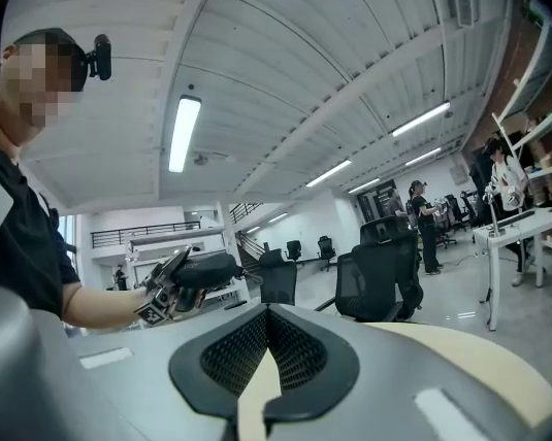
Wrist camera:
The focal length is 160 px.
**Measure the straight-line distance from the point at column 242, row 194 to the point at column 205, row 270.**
3.63 metres

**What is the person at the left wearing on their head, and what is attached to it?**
They are wearing a dark cap with a small black device attached to its front.

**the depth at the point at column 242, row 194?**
3.72 metres

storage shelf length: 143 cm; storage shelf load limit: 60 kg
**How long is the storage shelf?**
143 cm

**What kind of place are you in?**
A large indoor office or workshop

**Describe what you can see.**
A person in a dark shirt and cap wears a device on their hand at the left, with black gripper jaws in front, and office chairs, white tables and other people fill a bright, high-ceilinged room behind.

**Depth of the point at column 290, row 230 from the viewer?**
5.62 metres

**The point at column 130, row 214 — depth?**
5.84 metres

